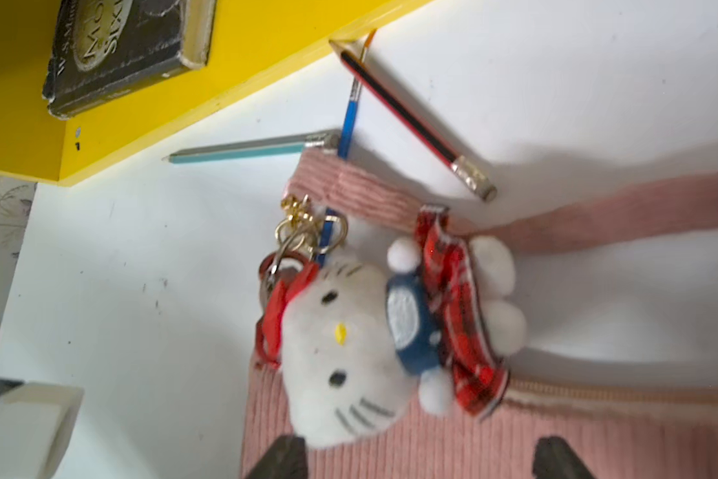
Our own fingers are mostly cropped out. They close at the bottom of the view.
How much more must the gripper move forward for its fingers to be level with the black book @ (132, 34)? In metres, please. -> Counting only the direction the gripper points, the black book @ (132, 34) is ahead of the jaw tips by 0.264 metres.
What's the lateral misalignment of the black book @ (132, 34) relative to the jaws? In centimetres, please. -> In the left-right direction, the black book @ (132, 34) is displaced from the claw by 20.1 centimetres left.
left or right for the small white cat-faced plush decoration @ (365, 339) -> To center on the small white cat-faced plush decoration @ (365, 339), the arm must translate left.
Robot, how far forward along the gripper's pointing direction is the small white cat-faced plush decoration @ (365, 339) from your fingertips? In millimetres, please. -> Depth-wise, along the approach, the small white cat-faced plush decoration @ (365, 339) lies in front of the fingers by 39 millimetres.
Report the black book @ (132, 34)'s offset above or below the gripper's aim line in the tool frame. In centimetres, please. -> In the gripper frame, the vertical correction needed to align with the black book @ (132, 34) is 5.5 centimetres up.
